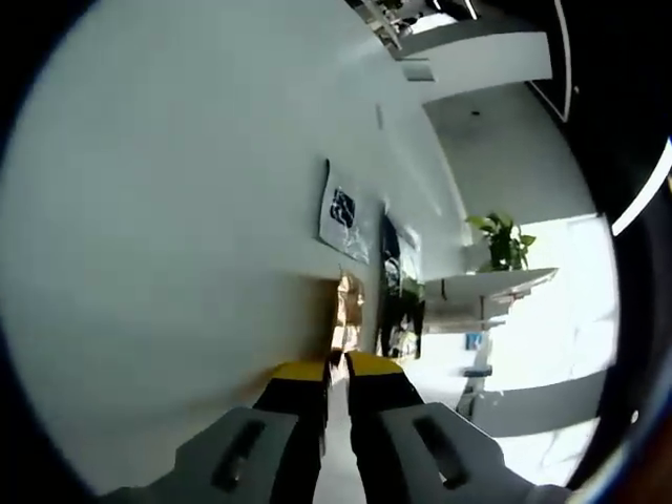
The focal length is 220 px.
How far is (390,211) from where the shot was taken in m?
0.22

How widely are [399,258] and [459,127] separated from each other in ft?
10.65

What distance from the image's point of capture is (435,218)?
40.7 centimetres

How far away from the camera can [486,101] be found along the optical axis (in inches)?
85.11

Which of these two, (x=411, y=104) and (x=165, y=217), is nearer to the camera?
(x=165, y=217)

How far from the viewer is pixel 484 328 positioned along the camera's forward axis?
233mm

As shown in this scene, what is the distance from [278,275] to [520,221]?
8.909 feet

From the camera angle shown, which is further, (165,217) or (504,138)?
(504,138)

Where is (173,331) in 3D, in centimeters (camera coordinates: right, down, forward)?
(-6.1, 2.9, 6.2)

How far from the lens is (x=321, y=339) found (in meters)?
0.12

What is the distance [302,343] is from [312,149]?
0.397 feet

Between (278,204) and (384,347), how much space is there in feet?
0.46

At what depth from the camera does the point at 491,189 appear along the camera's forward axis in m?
2.11

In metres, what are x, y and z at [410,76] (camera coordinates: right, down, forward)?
(0.501, -1.257, 1.167)

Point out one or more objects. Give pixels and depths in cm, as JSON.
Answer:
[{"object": "printed marker card", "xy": [343, 213], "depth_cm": 15.4}, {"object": "potted plant", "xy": [505, 242], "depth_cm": 79.0}]

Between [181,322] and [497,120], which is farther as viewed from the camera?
[497,120]

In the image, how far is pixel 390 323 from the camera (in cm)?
18.1

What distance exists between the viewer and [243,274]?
0.09 m
